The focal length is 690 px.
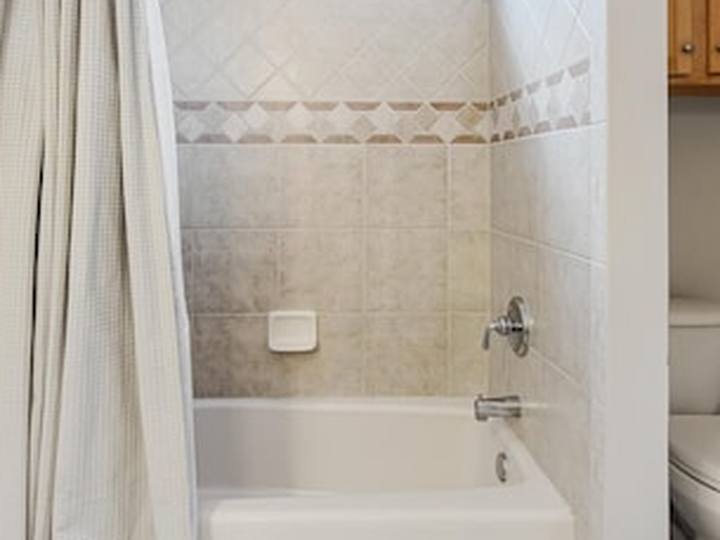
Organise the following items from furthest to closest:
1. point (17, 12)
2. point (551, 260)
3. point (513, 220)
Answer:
point (513, 220), point (551, 260), point (17, 12)

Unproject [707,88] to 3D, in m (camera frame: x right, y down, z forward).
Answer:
(1.07, -0.57, 2.11)

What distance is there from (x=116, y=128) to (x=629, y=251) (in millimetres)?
1069

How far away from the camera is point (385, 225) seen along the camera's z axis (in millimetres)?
2348

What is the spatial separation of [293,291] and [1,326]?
1070mm

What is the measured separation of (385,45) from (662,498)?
154cm

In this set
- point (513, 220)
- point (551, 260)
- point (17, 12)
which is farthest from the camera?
point (513, 220)

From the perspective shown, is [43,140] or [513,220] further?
[513,220]

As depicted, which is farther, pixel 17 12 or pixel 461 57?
pixel 461 57

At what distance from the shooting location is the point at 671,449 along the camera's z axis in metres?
1.86

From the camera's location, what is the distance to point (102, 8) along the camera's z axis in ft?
4.52

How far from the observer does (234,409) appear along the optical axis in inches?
92.2

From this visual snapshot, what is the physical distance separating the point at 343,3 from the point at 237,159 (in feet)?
2.08

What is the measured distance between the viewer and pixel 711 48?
6.22ft

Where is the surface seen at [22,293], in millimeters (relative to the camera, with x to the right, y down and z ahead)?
(-690, 43, 1417)

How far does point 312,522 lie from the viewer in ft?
5.27

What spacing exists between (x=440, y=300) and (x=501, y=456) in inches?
22.7

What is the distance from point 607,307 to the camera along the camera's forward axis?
1.39m

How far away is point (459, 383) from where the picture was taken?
7.98ft

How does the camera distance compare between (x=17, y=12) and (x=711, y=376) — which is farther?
(x=711, y=376)

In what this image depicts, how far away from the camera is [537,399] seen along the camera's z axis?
186cm

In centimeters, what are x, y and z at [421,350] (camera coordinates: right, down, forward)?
(21, 26, 241)

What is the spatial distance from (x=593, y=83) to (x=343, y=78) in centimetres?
105
